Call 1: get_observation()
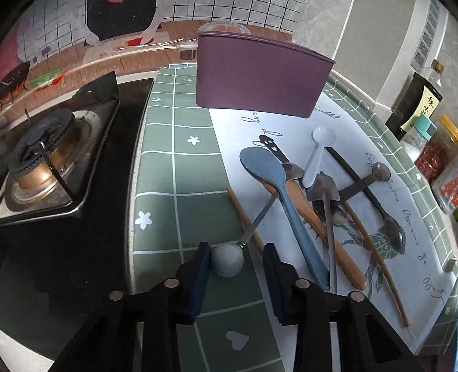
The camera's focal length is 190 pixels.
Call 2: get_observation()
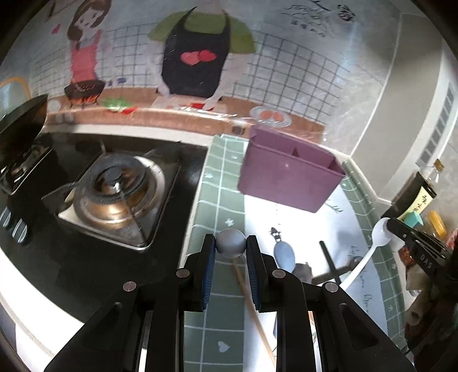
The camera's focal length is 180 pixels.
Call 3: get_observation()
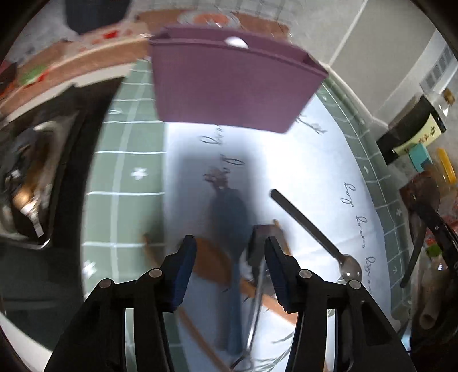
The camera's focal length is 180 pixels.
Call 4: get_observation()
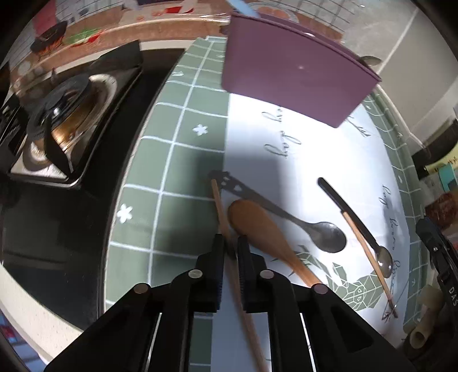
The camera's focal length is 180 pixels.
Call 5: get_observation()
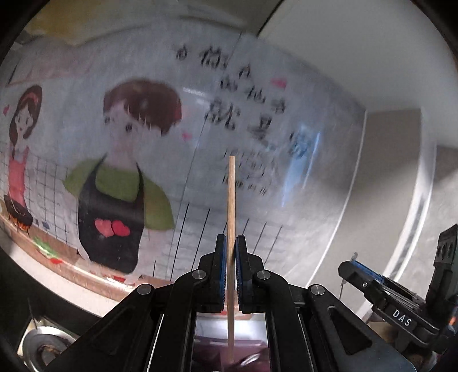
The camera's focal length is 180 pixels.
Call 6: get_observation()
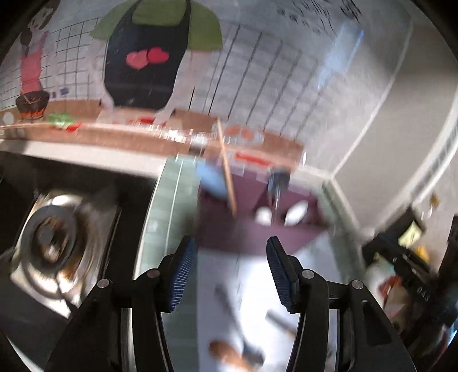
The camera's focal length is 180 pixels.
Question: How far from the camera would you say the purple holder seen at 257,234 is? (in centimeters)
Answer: 21.9 centimeters

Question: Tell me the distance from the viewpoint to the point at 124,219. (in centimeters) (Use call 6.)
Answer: 24.1 centimeters

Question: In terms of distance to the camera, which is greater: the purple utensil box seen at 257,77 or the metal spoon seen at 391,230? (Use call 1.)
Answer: the purple utensil box

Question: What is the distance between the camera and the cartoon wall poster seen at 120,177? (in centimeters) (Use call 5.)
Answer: 28.2 centimeters

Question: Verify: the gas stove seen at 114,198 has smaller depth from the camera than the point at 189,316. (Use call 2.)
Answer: no

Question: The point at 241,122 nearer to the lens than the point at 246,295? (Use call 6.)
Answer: no

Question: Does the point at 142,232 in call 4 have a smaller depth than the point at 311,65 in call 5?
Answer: yes

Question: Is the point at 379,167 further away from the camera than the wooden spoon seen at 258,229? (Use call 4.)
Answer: yes

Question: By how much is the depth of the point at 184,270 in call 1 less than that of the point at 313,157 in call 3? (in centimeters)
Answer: 13.4 centimeters

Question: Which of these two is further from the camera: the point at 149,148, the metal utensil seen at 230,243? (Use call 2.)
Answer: the point at 149,148

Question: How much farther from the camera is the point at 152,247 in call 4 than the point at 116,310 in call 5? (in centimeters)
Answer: 7.3 centimeters

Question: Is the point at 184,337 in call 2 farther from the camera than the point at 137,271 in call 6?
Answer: no

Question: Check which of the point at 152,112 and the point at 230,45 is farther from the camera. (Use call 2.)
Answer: the point at 152,112

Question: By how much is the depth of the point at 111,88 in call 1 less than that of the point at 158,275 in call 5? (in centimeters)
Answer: 12.9 centimeters

